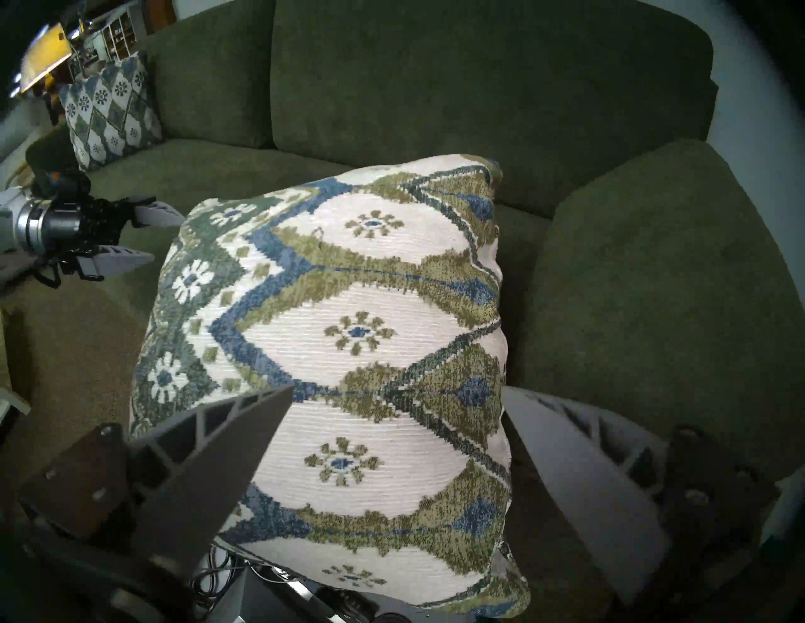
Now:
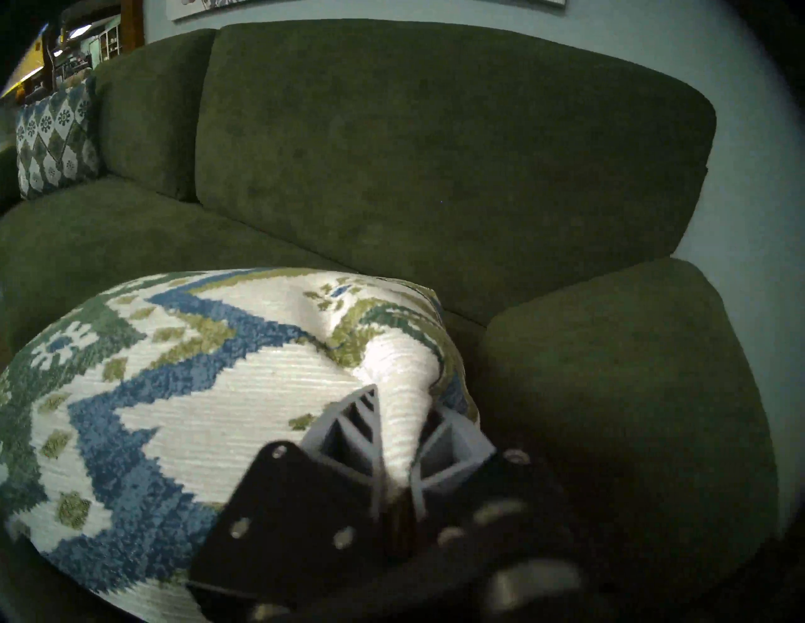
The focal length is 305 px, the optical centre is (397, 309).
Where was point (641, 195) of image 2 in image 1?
[666, 97]
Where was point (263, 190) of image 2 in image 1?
[345, 122]
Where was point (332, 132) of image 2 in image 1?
[409, 64]
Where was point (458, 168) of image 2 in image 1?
[523, 81]
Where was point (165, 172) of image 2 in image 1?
[241, 123]
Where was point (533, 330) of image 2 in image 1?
[600, 194]
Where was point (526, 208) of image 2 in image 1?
[582, 110]
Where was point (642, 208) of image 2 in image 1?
[668, 107]
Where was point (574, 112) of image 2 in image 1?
[608, 36]
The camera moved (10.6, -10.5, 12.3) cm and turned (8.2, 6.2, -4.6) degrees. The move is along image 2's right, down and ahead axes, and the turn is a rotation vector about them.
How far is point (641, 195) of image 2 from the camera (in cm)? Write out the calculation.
Match in image 1: (666, 97)
Lens distortion: too large to triangulate
Depth by eye ≈ 34.9 cm
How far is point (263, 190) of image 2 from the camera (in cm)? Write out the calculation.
Match in image 1: (345, 122)
Lens distortion: too large to triangulate
Depth by eye ≈ 59.6 cm
